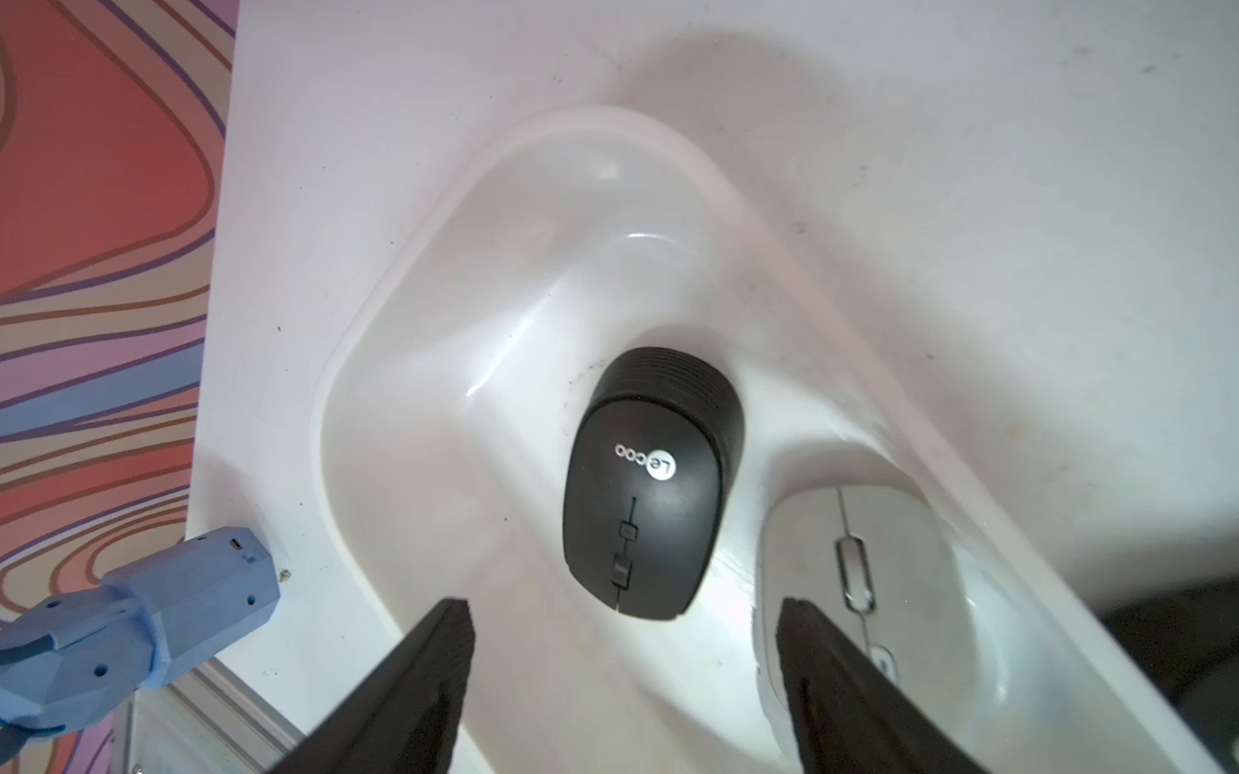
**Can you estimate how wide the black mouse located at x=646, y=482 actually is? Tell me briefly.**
Maybe 5.8 centimeters.

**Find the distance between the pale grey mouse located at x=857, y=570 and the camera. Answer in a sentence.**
It's 12.9 centimeters away.

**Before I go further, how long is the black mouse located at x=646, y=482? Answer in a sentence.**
I make the black mouse located at x=646, y=482 about 9.3 centimeters.

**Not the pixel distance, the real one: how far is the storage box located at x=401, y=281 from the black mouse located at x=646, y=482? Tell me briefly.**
~9.9 centimeters

